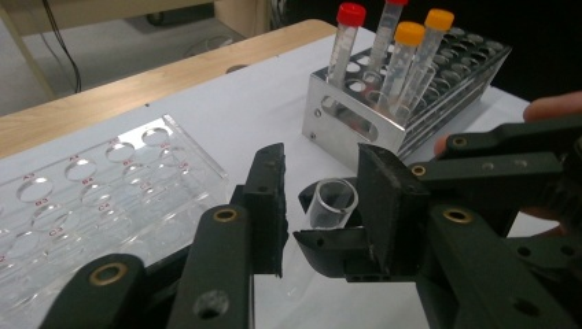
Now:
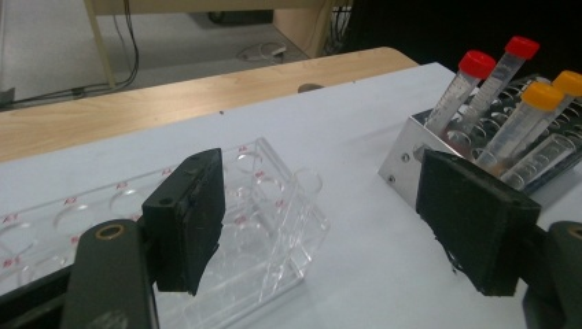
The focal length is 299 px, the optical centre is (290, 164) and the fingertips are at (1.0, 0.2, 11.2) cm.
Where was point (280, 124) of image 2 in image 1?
[206, 106]
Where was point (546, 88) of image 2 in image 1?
[411, 26]
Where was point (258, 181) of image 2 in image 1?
[165, 151]
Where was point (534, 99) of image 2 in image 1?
[404, 38]
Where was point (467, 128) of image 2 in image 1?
[363, 75]
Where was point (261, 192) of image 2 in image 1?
[168, 160]
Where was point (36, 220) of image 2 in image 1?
out of view
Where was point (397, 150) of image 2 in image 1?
[309, 107]
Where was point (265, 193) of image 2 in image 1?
[171, 160]
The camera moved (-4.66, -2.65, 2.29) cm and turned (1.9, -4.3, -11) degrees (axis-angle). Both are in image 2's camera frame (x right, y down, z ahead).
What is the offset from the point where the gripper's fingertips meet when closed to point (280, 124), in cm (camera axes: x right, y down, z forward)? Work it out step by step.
In image 1: (206, 106)
Lens distortion: small
With the camera's turn undone = (206, 106) rotated by (-1.9, 4.3, 11) degrees = (241, 105)
Shift in x = 241 - 280 = -39 px
Pixels from centre = 241 - 290 = -49 px
Depth = (focal length × move right - pixels from centre × move ahead) / shift = (299 × (-4.66) - (-49) × 2.29) / (-39) = (-1393.34 - (-112.21)) / (-39) = -1281.13 / (-39) = 32.8 cm
Right of the camera = (x - centre x) × depth / focal length = (280 - 290) × 32.8 / 299 = -1.1 cm
Down from the camera = (y - centre y) × depth / focal length = (124 - 164) × 32.8 / 299 = -4.4 cm
From the fingertips = (right, down, depth) - fingertips = (-1.1, -4.4, 32.8) - (1.0, 0.2, 11.2) = (-2.1, -4.6, 21.6) cm
Between the fingers? no
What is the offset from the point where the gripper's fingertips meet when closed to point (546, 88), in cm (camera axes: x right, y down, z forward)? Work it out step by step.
In image 1: (411, 26)
Lens distortion: small
With the camera's turn undone = (411, 26) rotated by (-1.9, 4.3, 11) degrees = (460, 61)
Shift in x = 460 - 546 = -86 px
Pixels from centre = 460 - 290 = 170 px
Depth = (focal length × move right - pixels from centre × move ahead) / shift = (299 × (-4.66) - 170 × 2.29) / (-86) = (-1393.34 - 389.3) / (-86) = -1782.64 / (-86) = 20.7 cm
Right of the camera ≈ 18.0 cm
Down from the camera ≈ -5.3 cm
From the fingertips = (right, down, depth) - fingertips = (18.0, -5.3, 20.7) - (1.0, 0.2, 11.2) = (17.0, -5.5, 9.5) cm
Between the fingers? no
